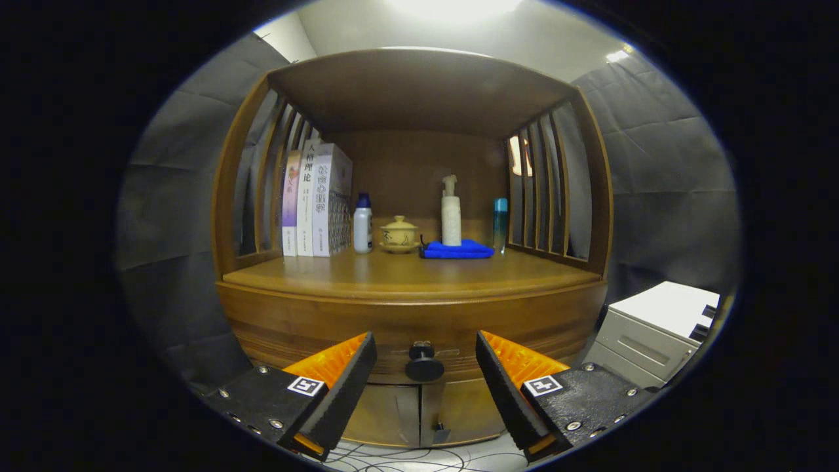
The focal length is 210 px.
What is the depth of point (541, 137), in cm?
36.0
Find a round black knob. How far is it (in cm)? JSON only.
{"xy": [423, 369], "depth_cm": 16.1}
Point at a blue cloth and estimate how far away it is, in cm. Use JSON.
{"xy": [470, 250], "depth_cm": 39.1}
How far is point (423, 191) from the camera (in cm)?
53.2
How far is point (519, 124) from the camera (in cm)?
40.8
